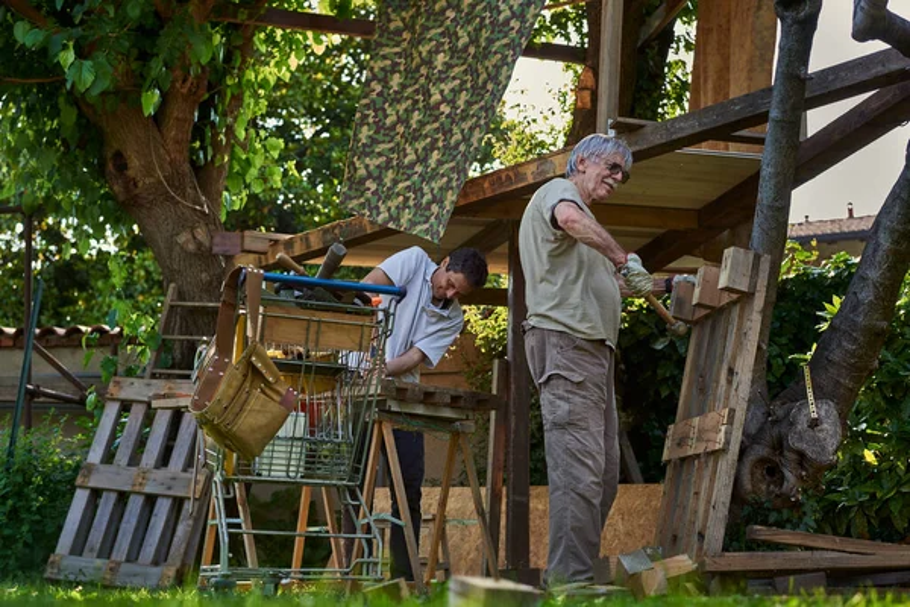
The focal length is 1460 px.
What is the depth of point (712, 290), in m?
6.320
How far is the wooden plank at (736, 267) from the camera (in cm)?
602.7
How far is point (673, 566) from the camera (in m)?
5.691
